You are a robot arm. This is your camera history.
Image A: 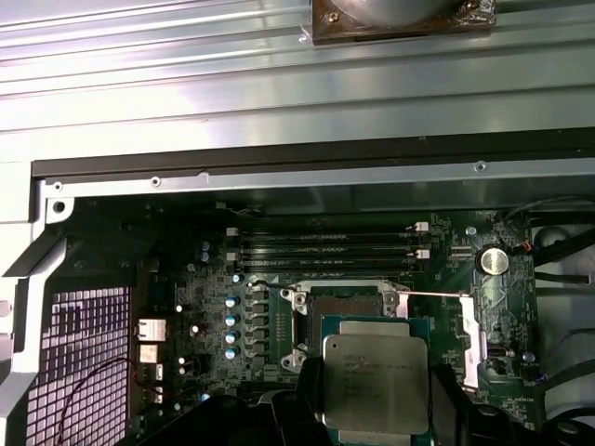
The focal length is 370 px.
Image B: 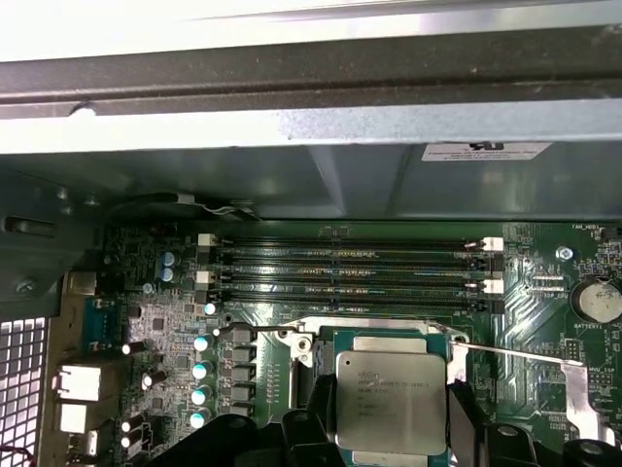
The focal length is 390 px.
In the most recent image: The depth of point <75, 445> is 0.211 m.
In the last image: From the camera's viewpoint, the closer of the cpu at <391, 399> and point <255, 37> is point <255, 37>.
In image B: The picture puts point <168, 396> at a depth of 0.221 m.
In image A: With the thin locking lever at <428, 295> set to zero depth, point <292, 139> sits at 0.048 m.
